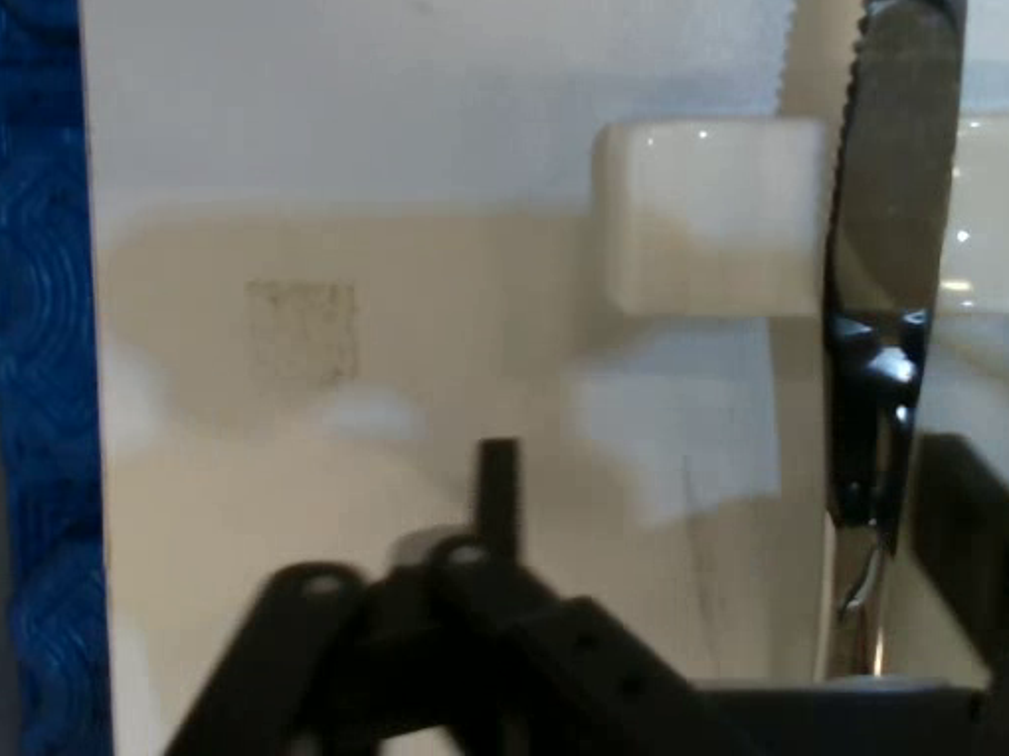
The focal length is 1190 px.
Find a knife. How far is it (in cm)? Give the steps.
Pixel: (895, 167)
Opposite edges: (829, 232), (941, 245)
Apparent size = √((941 − 829)² + (245 − 232)²) = 113 px
Actual size ≈ 1.6 cm
Depth = focal length × actual size / apparent size = 1190 × 1.6 / 113 = 16.8 cm
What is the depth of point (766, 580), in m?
0.208
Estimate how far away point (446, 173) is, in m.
0.203
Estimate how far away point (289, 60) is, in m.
0.203
